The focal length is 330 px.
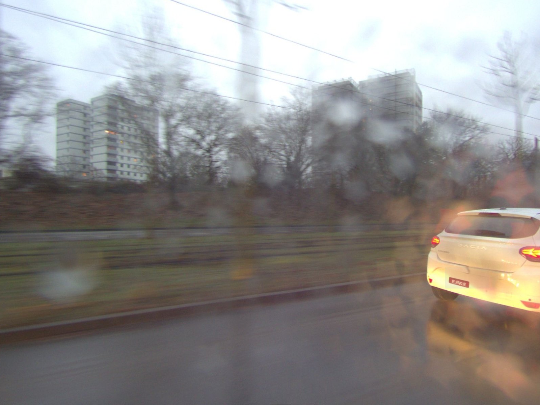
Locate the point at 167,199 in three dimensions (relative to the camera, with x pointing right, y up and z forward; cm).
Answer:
(-832, 22, 2750)

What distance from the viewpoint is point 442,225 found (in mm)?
4241

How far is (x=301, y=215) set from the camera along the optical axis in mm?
30947

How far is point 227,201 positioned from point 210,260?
869 inches

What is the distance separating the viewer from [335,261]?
7767 millimetres

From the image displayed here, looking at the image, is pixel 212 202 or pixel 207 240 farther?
pixel 212 202

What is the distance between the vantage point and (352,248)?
32.7ft

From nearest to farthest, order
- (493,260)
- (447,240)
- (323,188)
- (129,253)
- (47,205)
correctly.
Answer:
(493,260) < (447,240) < (129,253) < (47,205) < (323,188)

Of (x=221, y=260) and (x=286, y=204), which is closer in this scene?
(x=221, y=260)

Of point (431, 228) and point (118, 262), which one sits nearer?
point (431, 228)

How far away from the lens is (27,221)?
66.0ft

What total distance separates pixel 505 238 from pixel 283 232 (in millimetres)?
12717

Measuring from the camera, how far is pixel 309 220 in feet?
93.0

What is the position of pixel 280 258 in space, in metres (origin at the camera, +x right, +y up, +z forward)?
(0.27, -1.33, 8.24)

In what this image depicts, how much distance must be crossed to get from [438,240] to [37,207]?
24127 millimetres

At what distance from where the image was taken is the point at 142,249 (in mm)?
9432

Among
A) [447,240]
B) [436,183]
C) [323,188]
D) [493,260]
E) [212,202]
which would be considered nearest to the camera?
[493,260]

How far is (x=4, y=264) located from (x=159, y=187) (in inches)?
939

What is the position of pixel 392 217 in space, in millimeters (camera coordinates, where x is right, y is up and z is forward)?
(13536, -1606, 36117)

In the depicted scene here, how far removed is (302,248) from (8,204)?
20.2m

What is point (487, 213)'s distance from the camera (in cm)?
406

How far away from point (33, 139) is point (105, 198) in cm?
568

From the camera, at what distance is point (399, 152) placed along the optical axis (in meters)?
38.8
